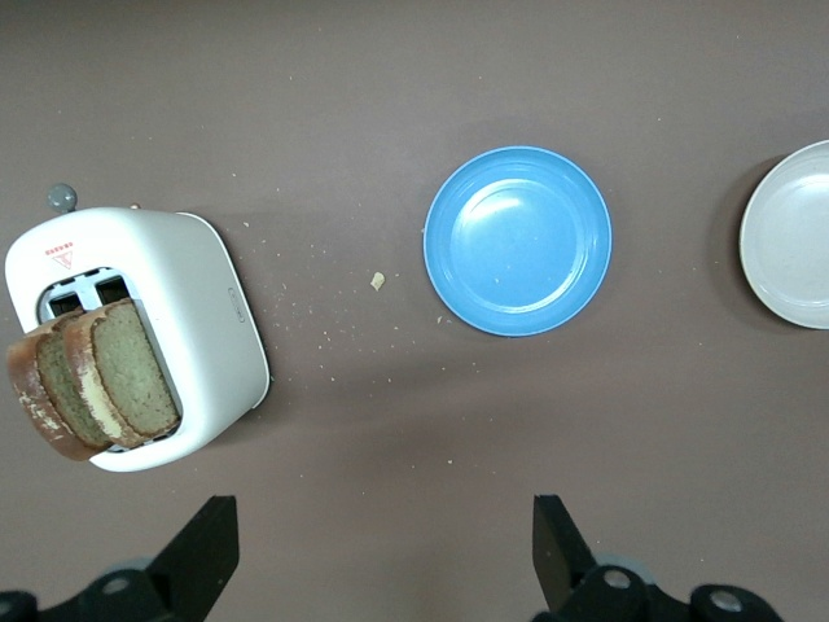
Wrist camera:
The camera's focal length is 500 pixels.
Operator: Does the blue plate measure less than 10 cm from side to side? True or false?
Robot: False
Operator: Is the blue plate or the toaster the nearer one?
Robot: The toaster
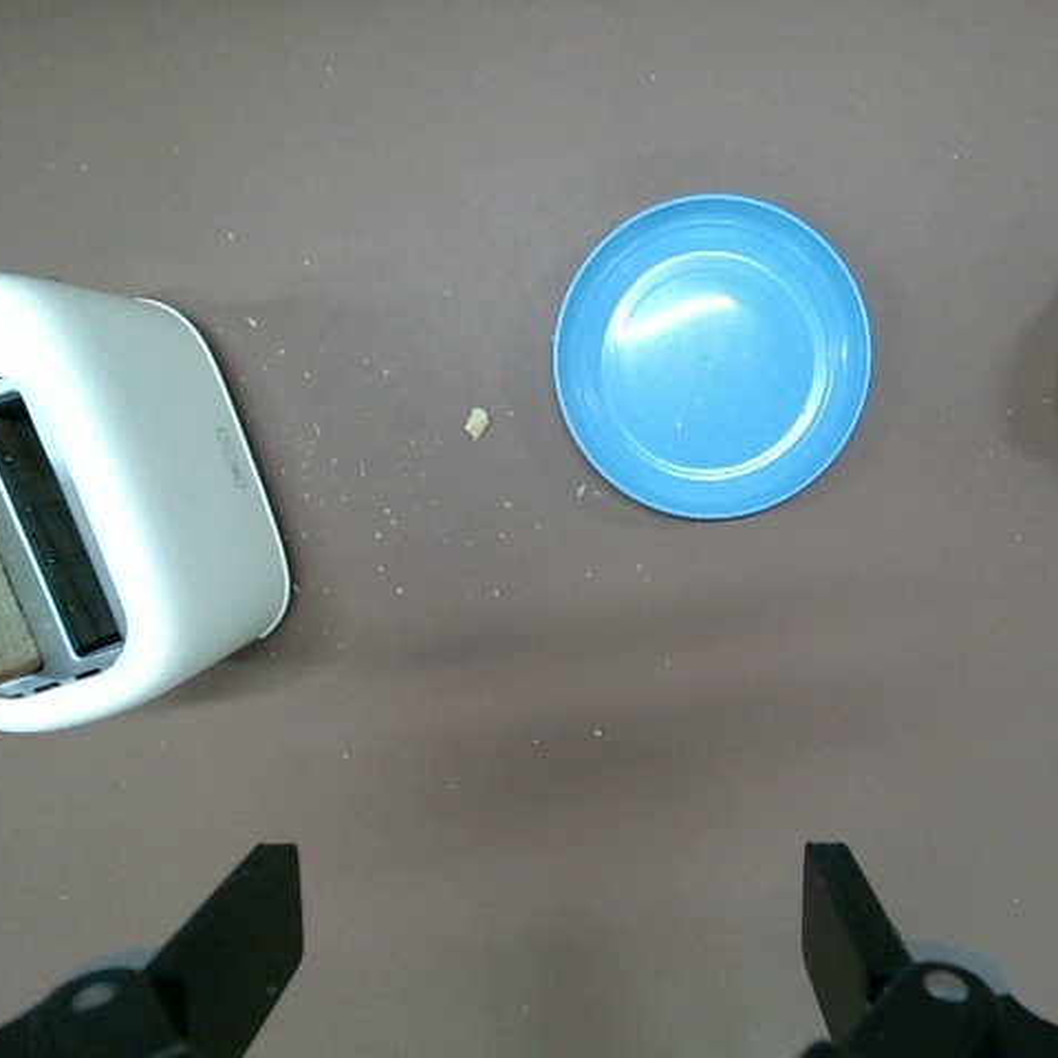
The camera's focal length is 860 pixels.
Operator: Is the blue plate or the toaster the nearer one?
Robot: The toaster
